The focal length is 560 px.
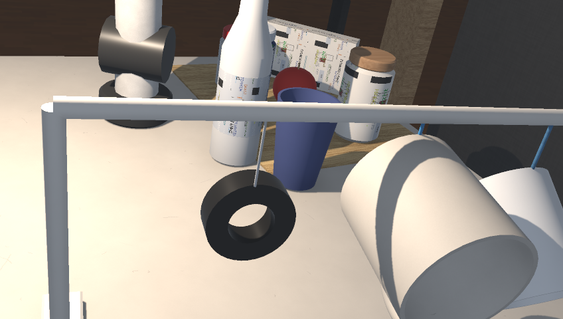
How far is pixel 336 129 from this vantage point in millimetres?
806

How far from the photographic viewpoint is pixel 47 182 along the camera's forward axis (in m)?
0.31

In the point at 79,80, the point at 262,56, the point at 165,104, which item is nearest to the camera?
the point at 165,104

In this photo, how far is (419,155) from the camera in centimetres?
35.8

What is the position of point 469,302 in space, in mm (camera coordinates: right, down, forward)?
(123, 93, 369)

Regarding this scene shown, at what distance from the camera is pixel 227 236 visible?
37.0 centimetres

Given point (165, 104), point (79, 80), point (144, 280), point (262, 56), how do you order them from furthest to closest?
point (79, 80)
point (262, 56)
point (144, 280)
point (165, 104)

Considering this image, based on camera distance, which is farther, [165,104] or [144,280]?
[144,280]

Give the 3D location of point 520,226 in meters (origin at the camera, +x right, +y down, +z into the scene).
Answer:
(0.174, 0.049, 0.410)

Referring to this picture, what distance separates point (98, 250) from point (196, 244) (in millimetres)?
91

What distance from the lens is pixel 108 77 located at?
86.7 centimetres

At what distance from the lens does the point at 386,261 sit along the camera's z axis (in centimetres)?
33.3

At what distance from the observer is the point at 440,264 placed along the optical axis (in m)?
0.39

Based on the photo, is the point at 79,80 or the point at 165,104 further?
the point at 79,80

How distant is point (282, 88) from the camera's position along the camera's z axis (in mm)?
837

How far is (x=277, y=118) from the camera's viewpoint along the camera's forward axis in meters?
0.33

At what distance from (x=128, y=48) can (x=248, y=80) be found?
16.9 centimetres

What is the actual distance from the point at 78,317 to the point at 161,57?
36.3 cm

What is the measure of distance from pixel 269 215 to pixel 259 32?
0.30m

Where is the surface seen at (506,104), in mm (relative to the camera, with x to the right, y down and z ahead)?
(470, -114, 1173)

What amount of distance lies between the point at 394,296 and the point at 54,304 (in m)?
0.21

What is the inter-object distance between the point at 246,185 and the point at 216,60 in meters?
0.70
